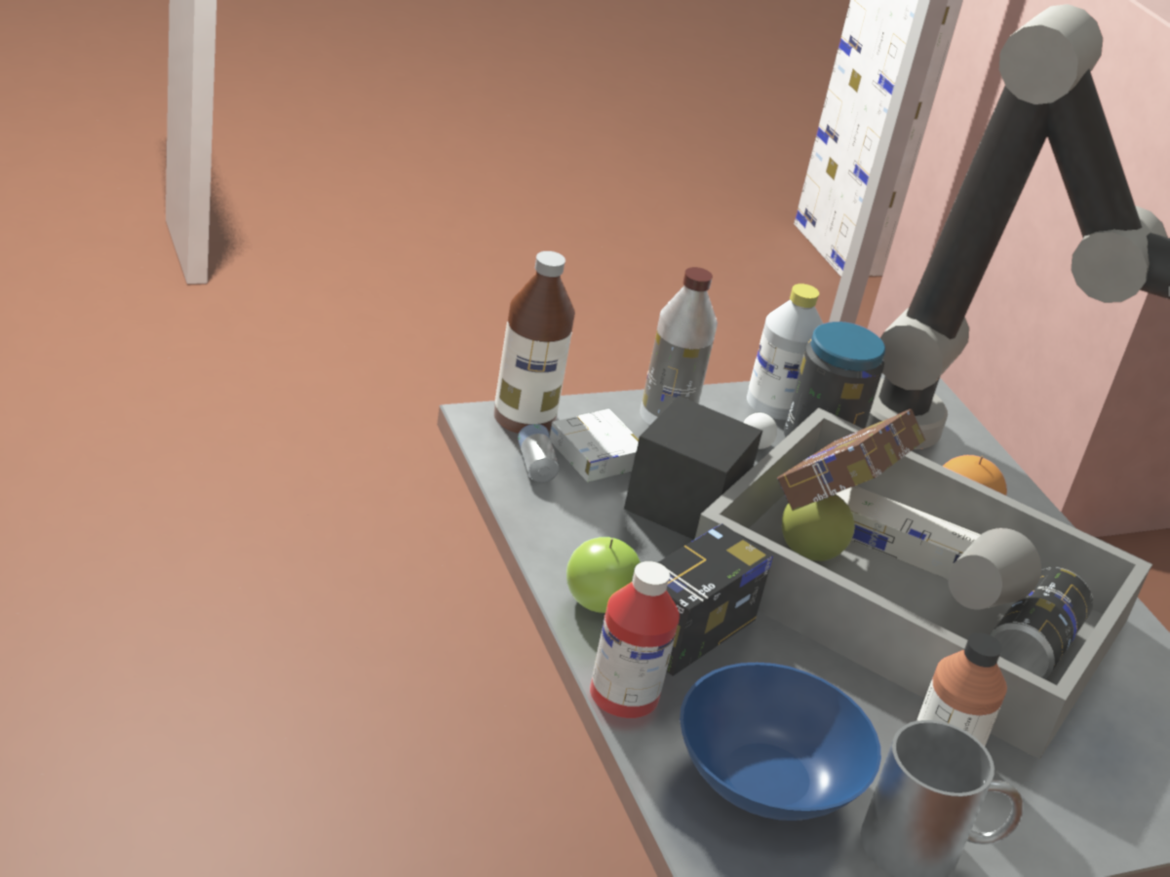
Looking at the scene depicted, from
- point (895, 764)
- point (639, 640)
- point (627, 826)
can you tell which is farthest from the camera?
point (627, 826)

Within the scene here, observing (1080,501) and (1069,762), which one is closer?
(1069,762)

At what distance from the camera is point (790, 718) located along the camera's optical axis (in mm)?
1530

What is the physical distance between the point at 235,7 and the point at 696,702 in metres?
3.412

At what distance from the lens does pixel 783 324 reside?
1.909 metres

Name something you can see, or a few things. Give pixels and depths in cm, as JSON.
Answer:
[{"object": "cup", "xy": [995, 570], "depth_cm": 157.7}]

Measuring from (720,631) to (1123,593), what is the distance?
15.83 inches

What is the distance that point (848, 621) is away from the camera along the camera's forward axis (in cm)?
161.9

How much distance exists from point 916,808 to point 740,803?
14.2cm

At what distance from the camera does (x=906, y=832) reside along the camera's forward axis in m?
1.392

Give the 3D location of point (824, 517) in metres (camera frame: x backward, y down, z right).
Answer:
(-1.704, 0.079, 0.238)

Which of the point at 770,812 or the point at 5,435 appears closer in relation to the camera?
the point at 770,812

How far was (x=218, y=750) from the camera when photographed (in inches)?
92.35

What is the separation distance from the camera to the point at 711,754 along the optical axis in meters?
1.490

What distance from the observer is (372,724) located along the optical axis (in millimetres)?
2432

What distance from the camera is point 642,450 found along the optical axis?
1730 mm

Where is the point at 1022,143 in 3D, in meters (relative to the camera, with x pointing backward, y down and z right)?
(-1.739, -0.300, 0.444)

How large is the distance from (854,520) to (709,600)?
28.3 centimetres
